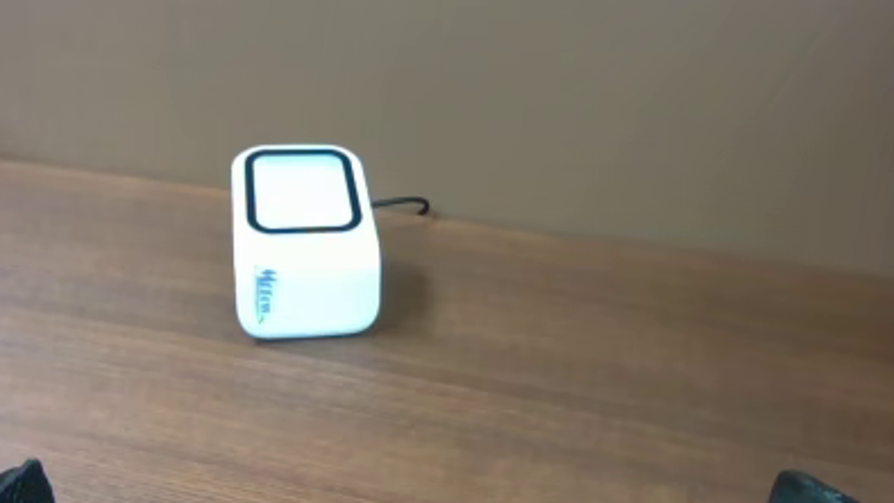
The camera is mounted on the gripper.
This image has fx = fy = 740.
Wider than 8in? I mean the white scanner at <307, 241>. no
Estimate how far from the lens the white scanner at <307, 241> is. 44.8cm
